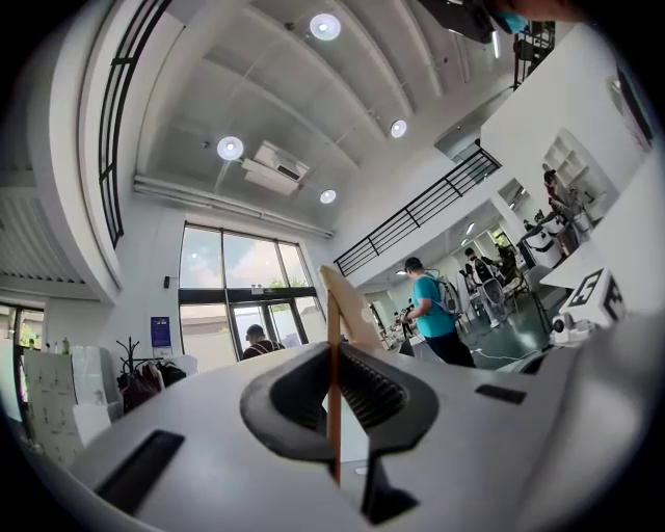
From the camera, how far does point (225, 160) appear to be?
9.050 ft

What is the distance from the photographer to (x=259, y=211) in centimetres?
399.2

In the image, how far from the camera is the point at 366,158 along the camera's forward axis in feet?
17.268

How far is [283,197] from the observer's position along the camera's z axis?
5157 millimetres

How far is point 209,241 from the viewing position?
3220 mm

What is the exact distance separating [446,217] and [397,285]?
4227 mm

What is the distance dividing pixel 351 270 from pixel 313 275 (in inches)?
59.57

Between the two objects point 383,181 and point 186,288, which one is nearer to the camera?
point 186,288

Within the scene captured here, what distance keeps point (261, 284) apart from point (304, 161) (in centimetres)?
396.9

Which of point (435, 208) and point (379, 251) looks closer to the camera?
point (435, 208)

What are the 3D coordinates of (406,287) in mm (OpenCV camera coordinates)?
(3585, 1040, 6941)

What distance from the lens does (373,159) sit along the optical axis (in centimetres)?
514.2

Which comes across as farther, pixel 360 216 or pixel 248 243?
pixel 360 216

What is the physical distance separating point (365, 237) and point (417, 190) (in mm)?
2289

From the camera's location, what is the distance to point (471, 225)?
4454 mm

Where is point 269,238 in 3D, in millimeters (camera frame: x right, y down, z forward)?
(-1950, -861, 4814)

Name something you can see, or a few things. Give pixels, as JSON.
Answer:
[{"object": "hanger", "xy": [347, 313]}]

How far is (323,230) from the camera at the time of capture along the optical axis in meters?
5.935
